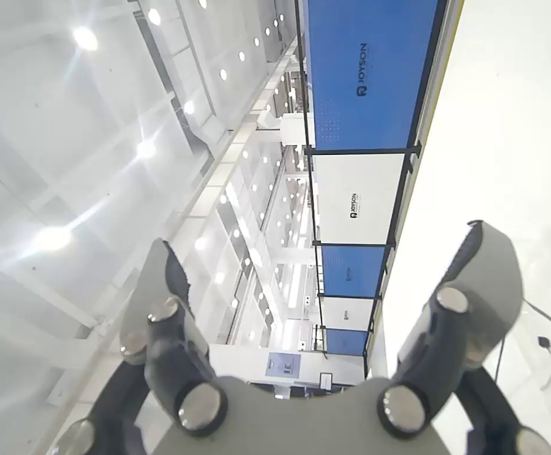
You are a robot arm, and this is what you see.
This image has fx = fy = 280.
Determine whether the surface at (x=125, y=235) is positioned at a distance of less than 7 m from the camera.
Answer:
yep
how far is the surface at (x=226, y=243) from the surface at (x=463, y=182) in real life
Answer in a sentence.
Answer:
The distance is about 5.55 m.
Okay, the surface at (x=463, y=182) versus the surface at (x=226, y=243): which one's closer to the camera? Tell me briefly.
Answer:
The surface at (x=463, y=182), by the look of it.
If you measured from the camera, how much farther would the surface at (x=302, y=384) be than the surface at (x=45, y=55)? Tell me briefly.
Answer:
2.12 m more distance.
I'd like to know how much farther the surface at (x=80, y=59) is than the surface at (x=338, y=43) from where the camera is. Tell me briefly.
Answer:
1.40 m more distance.
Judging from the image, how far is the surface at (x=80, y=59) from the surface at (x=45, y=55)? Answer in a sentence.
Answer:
That's roughly 0.35 m.
